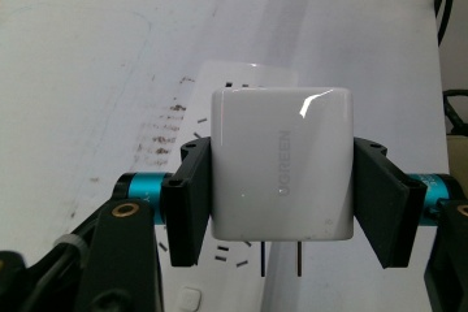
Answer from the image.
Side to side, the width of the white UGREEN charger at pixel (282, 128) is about 41 mm.
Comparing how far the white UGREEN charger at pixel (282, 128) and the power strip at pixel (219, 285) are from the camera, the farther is the power strip.
